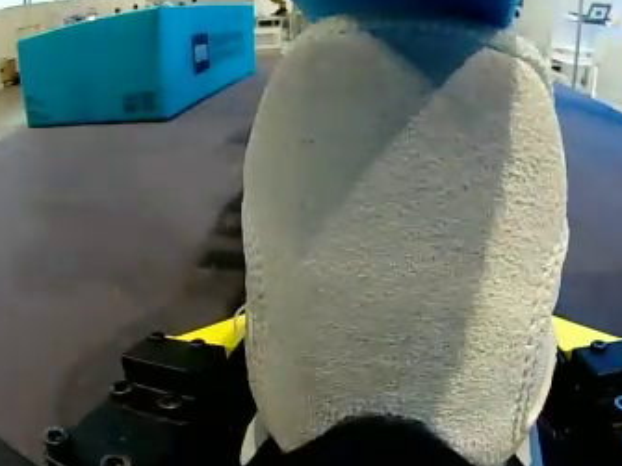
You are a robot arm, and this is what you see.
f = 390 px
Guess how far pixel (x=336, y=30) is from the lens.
around 0.063 meters

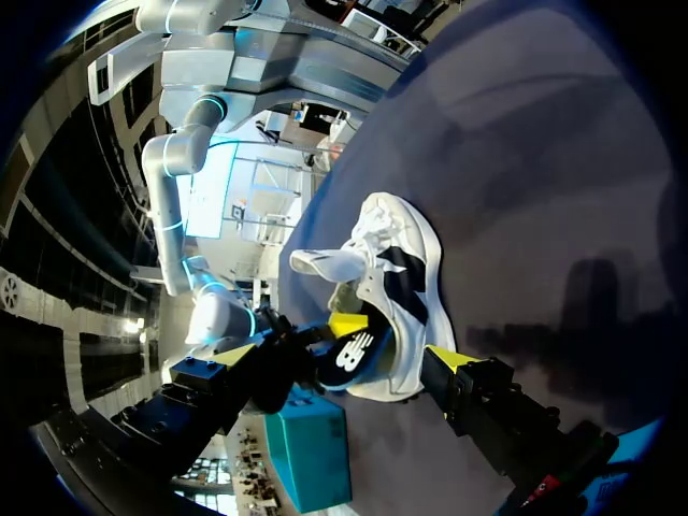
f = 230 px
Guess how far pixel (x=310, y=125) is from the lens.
around 2.297 meters

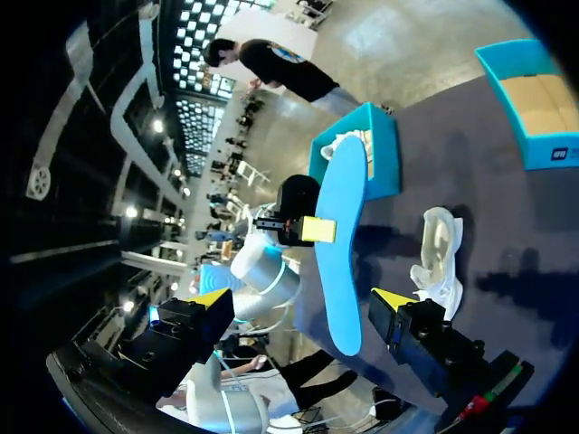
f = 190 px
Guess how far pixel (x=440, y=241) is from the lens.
around 0.376 meters

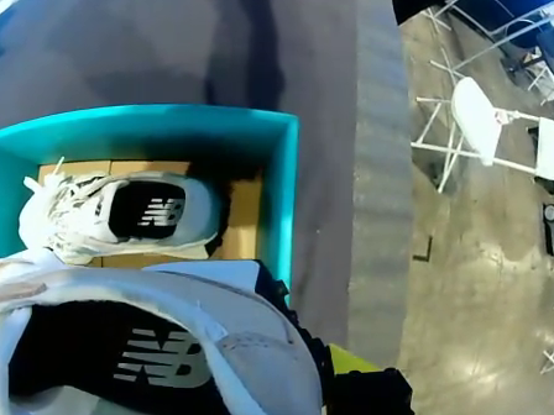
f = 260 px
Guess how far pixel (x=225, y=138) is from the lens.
around 0.244 meters

